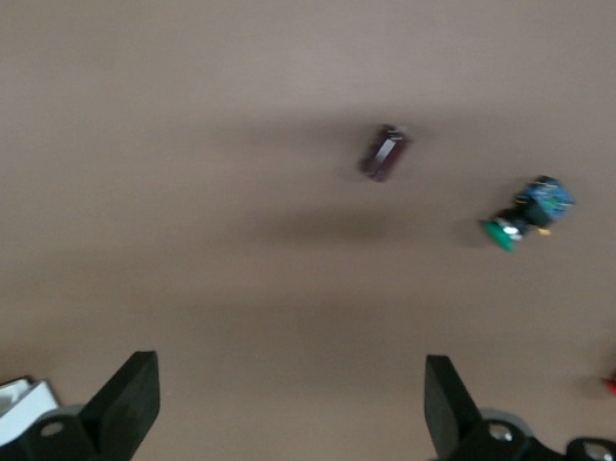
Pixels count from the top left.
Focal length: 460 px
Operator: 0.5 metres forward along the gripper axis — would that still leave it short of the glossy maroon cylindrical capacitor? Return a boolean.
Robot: False
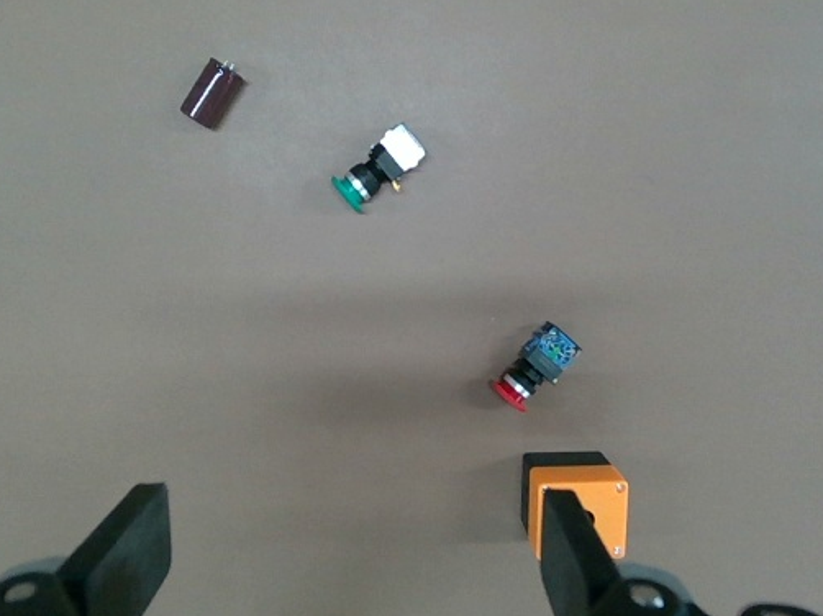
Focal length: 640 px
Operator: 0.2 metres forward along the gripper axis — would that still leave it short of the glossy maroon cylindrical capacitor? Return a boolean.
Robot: True
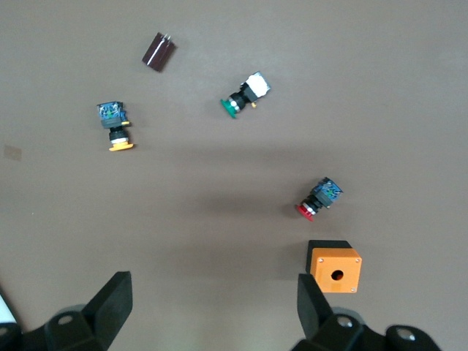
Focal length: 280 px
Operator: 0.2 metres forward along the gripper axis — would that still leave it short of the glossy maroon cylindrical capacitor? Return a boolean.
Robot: True
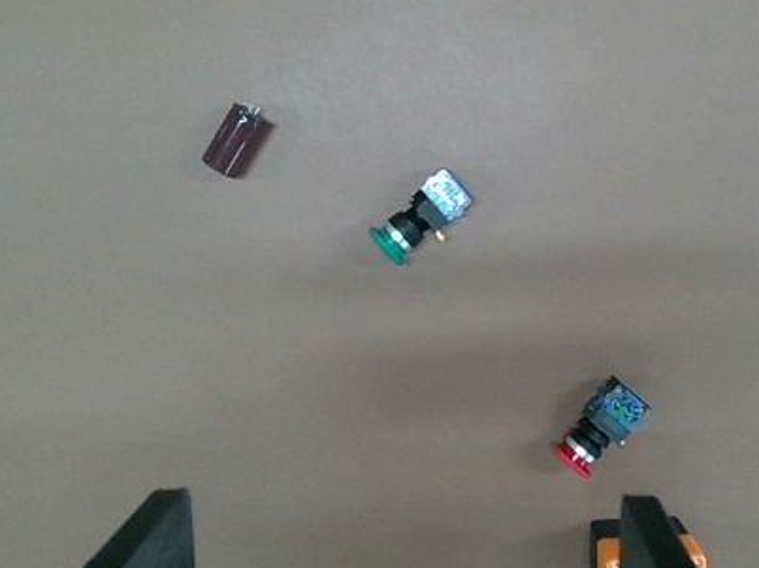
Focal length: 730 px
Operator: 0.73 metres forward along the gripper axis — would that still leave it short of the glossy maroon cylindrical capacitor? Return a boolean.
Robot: False
